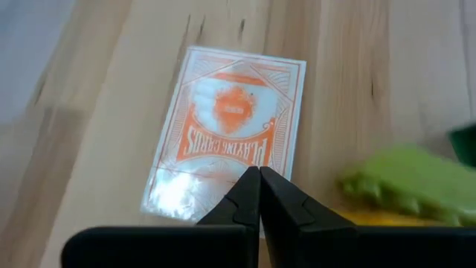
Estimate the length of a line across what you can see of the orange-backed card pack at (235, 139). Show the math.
True size ~ 7.5 cm
Endpoints: (162, 128), (294, 148)
Apparent size = sqrt((294 - 162)**2 + (148 - 128)**2) = 134 px
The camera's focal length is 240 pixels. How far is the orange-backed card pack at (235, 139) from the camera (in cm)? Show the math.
Distance from the camera = focal length * true size / apparent size = 240 * 7.5 / 134 = 13.4 cm
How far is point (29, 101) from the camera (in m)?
0.147
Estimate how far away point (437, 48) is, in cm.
14.3
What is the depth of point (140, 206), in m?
0.128
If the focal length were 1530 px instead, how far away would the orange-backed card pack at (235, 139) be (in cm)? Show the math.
Distance from the camera = focal length * true size / apparent size = 1530 * 7.5 / 134 = 85.6 cm
